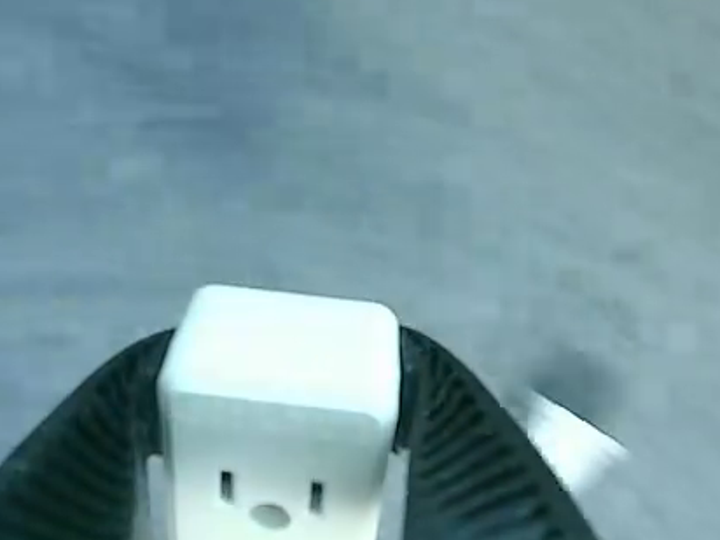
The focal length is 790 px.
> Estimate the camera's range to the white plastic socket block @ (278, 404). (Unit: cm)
11.0 centimetres
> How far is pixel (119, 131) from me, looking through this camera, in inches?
7.9 inches
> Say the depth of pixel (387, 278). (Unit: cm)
21.9 centimetres
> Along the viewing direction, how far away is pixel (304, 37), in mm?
205 millimetres
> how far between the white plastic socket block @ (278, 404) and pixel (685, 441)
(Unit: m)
0.167 metres
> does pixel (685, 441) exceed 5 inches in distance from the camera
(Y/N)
Y
